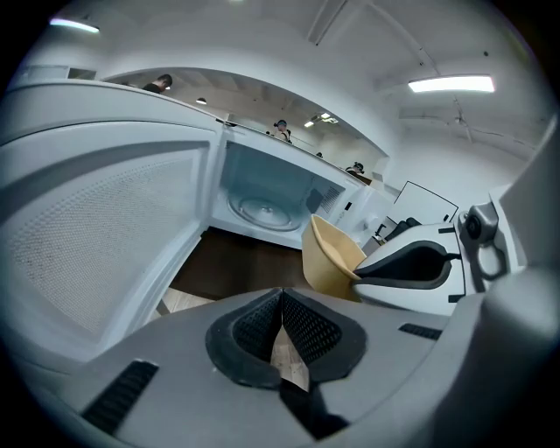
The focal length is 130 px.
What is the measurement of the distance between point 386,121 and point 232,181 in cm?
367.7

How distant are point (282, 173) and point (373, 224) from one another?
0.368 meters

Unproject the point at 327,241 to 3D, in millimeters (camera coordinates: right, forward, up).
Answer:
(82, 222, -33)

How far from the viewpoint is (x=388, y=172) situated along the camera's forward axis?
2.622 m

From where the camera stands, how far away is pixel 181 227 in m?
0.199

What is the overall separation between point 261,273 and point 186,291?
0.155 m

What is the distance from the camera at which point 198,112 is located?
0.113 metres

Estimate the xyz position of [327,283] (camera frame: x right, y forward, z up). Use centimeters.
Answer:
(5.2, 13.4, -6.6)

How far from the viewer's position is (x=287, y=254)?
1.202 feet

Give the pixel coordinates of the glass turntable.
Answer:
(261, 209)

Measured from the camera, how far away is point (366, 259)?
0.400 feet

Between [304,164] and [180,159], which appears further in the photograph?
[304,164]

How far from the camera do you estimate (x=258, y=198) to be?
1.642 feet

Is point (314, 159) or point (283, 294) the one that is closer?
point (283, 294)

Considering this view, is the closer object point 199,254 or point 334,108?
point 199,254

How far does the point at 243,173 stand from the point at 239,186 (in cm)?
5.4

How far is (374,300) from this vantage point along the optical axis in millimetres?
90

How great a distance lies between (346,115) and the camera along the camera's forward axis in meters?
2.040
